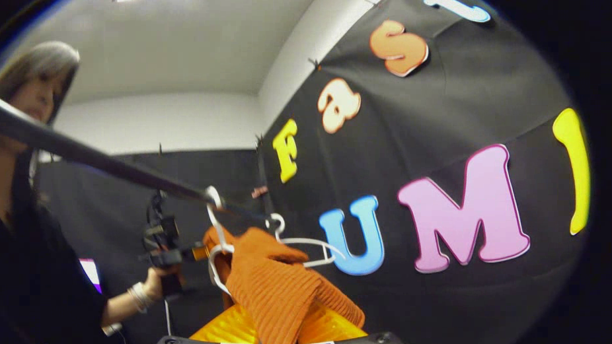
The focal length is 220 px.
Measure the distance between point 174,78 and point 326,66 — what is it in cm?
194.6

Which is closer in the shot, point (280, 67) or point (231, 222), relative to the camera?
point (231, 222)

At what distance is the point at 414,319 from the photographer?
0.435 meters

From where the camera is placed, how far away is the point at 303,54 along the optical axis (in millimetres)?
1675

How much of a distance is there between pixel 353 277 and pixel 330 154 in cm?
56.7

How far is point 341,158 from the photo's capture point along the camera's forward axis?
82.1 centimetres

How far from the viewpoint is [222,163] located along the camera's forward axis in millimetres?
1370

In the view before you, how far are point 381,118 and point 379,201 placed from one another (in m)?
0.312

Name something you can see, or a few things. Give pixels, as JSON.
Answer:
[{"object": "rail", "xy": [101, 168]}]

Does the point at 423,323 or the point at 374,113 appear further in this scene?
the point at 374,113

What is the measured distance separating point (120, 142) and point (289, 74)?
1.817 meters

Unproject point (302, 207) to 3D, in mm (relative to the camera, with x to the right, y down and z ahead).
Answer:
(-16, 198, 1023)

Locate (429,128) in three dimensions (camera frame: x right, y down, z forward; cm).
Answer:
(35.5, -14.6, 51.6)

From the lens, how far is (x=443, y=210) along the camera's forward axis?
453 mm

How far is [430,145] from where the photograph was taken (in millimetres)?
514

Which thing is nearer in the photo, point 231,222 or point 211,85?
point 231,222

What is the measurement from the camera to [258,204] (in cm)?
130.4

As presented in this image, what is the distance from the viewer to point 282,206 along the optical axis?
1.174 metres
